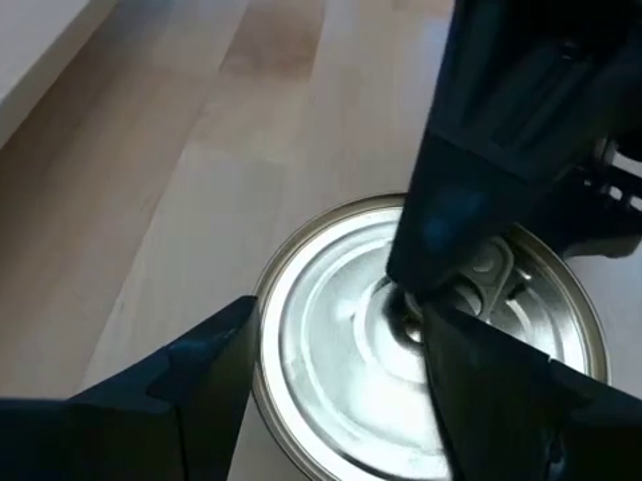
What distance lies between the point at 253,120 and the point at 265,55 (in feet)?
0.135

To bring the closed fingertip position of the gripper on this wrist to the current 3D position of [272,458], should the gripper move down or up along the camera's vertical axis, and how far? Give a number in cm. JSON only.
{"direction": "down", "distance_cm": 3.9}

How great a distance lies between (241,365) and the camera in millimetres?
86

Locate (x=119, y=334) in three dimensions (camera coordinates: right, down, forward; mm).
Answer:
(-58, 27, 122)

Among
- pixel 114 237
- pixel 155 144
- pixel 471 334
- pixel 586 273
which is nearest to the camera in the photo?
pixel 471 334

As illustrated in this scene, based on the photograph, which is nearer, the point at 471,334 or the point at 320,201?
the point at 471,334

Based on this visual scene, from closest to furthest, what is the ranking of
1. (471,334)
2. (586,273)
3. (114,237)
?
(471,334)
(114,237)
(586,273)

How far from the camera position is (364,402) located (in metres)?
0.100

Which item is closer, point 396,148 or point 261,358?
point 261,358

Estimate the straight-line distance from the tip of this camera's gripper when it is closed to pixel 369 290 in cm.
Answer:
1.1

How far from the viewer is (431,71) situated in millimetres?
218

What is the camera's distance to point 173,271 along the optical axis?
13.5 centimetres

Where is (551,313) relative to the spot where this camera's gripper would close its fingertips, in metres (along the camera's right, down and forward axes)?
(0.055, -0.001, 0.005)

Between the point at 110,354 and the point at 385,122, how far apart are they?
14.2 centimetres

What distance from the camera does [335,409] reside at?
98 millimetres

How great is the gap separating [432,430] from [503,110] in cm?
7.3

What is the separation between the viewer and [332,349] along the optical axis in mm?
105

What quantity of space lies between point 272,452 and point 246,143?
0.359 ft

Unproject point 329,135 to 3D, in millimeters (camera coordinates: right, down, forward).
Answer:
(3, -43, 180)

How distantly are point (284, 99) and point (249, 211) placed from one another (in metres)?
0.059

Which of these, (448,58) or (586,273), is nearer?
(448,58)

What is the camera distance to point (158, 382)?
62 mm

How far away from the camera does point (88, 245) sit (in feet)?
0.437

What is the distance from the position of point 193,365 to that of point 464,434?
55mm

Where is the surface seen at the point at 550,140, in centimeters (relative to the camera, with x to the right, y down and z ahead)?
(4.7, -2.1, 9.2)

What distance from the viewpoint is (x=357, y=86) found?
199 millimetres

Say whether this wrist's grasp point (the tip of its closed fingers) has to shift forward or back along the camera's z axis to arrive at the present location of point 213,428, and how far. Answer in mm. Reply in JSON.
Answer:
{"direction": "back", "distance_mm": 41}
